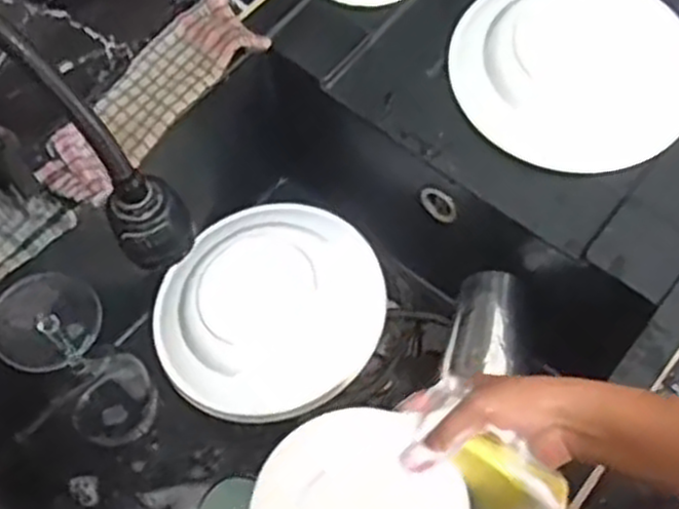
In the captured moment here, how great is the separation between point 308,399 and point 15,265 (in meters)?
0.279

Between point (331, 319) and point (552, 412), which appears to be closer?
point (552, 412)

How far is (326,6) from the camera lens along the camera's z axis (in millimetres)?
808

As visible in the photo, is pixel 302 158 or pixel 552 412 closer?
pixel 552 412

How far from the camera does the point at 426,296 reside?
0.841m

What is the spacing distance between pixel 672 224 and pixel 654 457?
0.274 m

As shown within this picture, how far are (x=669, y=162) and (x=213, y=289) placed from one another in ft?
1.406

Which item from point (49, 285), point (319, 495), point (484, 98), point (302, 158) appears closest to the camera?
point (319, 495)

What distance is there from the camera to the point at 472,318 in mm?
725

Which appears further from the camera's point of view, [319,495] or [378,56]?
[378,56]

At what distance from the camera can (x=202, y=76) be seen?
75.1cm

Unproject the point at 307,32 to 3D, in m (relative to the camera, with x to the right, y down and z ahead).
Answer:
(-0.029, -0.209, 0.794)

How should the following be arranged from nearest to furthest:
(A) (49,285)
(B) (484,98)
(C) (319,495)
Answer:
(C) (319,495) → (A) (49,285) → (B) (484,98)

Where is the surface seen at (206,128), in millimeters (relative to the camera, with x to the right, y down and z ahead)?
(-134, -127, 858)

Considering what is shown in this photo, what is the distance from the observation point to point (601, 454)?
1.635 ft

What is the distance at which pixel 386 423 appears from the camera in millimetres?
518

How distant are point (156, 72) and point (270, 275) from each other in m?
0.210

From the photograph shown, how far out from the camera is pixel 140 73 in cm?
76.5

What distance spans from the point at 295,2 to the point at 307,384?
1.206 feet

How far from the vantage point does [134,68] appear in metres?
0.769

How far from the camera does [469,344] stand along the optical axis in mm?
699

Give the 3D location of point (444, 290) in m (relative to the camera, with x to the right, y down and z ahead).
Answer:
(0.106, 0.037, 0.822)

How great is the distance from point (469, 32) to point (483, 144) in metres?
0.114
